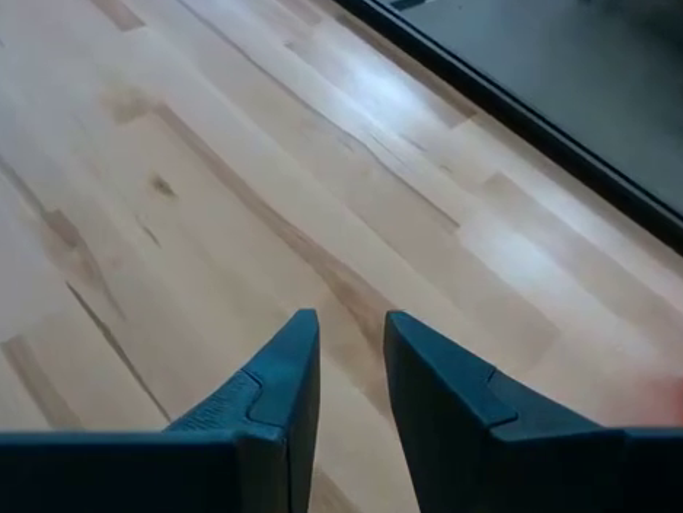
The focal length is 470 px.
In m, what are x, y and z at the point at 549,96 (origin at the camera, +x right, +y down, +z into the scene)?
(0.853, -0.656, 1.991)

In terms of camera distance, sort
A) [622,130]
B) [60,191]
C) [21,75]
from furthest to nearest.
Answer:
1. [622,130]
2. [21,75]
3. [60,191]

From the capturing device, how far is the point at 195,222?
30.5cm

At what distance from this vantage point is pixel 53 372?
23.6 centimetres

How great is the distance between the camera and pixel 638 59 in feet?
7.572

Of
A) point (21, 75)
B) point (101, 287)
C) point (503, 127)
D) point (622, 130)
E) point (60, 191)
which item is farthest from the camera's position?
point (622, 130)

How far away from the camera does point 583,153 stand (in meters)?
0.405

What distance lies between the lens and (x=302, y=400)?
2.67 inches

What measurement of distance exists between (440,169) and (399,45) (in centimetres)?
15.9

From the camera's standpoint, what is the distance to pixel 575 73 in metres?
2.131

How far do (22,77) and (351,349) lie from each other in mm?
317

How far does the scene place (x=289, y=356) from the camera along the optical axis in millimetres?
80

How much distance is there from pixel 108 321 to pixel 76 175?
0.368ft

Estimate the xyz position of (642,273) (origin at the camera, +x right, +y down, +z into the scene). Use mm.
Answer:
(225, 13, 364)

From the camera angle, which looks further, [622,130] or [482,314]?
[622,130]

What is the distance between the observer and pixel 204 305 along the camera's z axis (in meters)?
0.275

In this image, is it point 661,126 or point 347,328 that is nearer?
point 347,328

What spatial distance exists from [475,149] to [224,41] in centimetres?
23.8

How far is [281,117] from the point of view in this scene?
0.376 m

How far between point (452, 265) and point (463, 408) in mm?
270

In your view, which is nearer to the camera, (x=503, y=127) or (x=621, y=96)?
(x=503, y=127)

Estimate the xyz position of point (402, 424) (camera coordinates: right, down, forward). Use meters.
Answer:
(0.012, 0.033, 0.094)

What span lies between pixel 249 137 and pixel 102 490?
34.5 centimetres
